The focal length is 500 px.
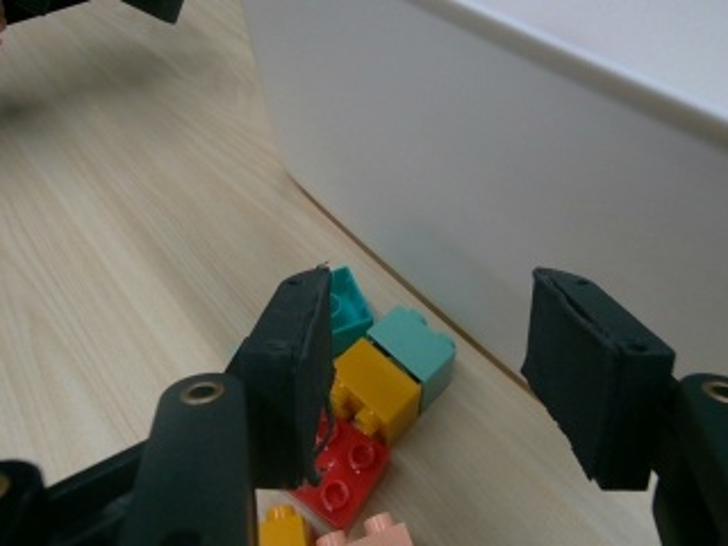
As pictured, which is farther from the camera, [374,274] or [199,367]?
[374,274]

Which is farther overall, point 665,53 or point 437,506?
point 665,53

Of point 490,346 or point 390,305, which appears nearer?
point 490,346

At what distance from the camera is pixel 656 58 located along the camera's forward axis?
25.1 cm

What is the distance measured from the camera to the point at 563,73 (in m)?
0.105

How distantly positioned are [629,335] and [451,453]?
0.463 ft

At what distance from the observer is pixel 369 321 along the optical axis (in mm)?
210

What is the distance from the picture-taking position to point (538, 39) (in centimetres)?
10.5

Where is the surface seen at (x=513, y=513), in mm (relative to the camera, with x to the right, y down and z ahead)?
(56, 91, 183)

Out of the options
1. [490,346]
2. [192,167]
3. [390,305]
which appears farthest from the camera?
[192,167]

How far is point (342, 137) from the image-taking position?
205 mm

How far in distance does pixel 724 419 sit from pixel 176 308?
230 millimetres

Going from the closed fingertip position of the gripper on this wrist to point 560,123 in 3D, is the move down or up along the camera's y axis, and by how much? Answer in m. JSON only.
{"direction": "up", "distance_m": 0.041}

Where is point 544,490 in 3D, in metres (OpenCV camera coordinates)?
(0.070, 0.084, 0.187)

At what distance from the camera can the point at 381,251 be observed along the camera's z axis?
0.238 metres

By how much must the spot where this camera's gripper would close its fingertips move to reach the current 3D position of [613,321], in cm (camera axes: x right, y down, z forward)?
(2.4, 0.1, -3.7)

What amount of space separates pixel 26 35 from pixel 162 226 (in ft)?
0.893

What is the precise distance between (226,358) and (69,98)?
0.833 ft

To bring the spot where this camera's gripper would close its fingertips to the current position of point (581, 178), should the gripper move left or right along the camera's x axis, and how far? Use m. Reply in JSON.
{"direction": "right", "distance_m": 0.039}

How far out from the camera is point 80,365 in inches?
8.96

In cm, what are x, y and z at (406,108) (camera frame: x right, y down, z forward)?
(1.4, -5.3, 15.7)

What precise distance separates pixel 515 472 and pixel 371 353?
7.4 centimetres

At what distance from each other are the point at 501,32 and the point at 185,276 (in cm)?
19.8

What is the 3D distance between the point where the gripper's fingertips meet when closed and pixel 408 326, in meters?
0.088

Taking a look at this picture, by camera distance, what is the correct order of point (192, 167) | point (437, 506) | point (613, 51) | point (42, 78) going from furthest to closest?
point (42, 78) > point (192, 167) > point (613, 51) > point (437, 506)

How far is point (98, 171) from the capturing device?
12.15 inches

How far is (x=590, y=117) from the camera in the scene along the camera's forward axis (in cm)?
10.6
